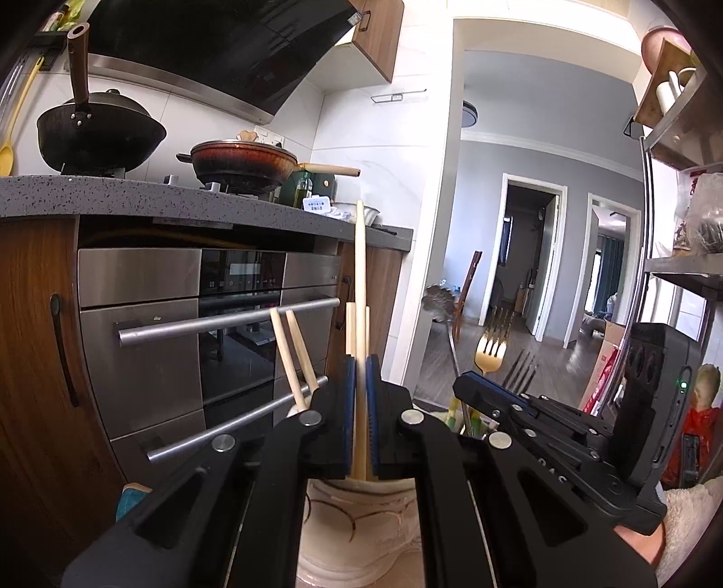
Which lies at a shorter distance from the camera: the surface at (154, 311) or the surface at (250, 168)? surface at (154, 311)
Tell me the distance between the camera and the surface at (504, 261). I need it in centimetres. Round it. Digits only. 404
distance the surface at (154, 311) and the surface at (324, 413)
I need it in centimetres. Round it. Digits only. 37
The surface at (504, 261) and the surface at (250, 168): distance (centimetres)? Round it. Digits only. 433
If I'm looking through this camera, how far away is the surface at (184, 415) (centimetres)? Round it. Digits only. 39
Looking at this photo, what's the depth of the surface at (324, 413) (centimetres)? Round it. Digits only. 8
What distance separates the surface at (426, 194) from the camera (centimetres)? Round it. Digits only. 101
